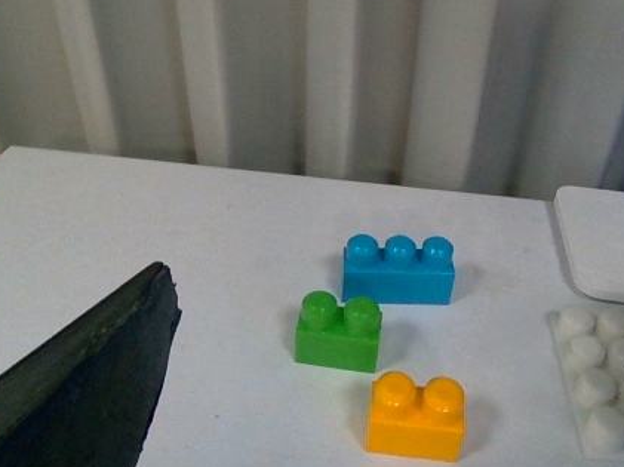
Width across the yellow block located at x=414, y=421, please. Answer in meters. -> 0.062 m
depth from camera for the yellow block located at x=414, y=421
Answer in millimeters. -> 382 mm
